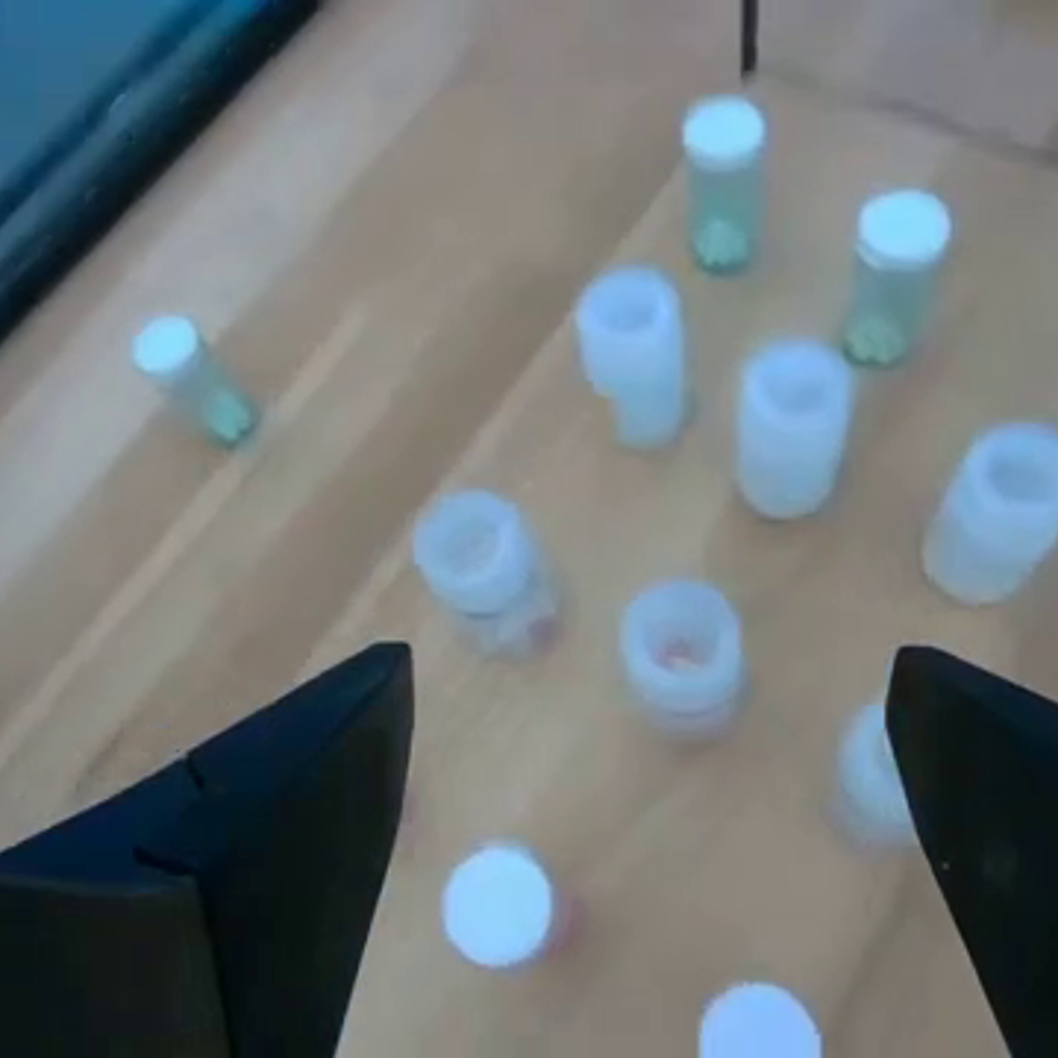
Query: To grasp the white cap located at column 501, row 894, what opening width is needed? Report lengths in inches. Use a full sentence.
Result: The white cap located at column 501, row 894 measures 1.0 in across.
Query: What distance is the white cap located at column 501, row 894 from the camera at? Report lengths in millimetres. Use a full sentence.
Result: The white cap located at column 501, row 894 is at a depth of 225 mm.
